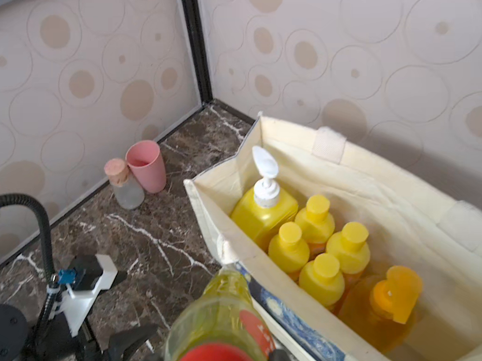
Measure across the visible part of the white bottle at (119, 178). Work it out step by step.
Real size ~ 12.1 cm
Edges: (108, 161), (137, 206)
Size in pixels = sqrt((137 - 108)**2 + (206 - 161)**2) = 54 px
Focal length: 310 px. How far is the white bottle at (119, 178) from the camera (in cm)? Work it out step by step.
Depth = focal length * real size / size in pixels = 310 * 12.1 / 54 = 69.5 cm
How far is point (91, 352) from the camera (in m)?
0.382
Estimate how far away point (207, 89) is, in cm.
95.9
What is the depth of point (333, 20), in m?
0.568
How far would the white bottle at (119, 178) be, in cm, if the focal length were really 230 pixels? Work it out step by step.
Depth = focal length * real size / size in pixels = 230 * 12.1 / 54 = 51.5 cm
